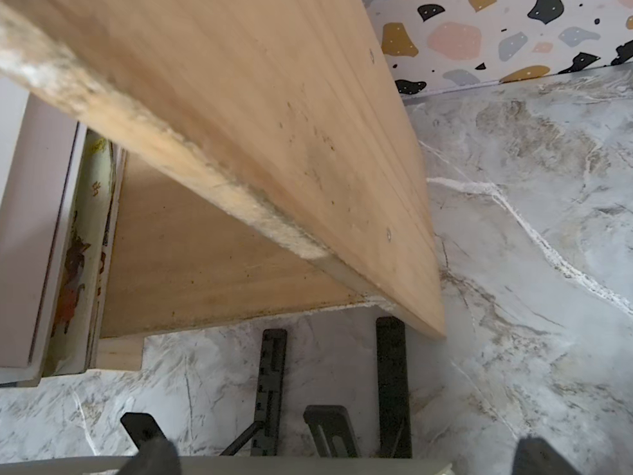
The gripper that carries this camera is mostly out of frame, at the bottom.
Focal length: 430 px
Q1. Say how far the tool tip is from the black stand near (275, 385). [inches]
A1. The fingertips are 16 inches from the black stand near (275, 385).

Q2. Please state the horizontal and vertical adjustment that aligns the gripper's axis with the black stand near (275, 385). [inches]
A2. The sideways and vertical offset from the gripper's axis to the black stand near (275, 385) is 3 inches left and 11 inches down.

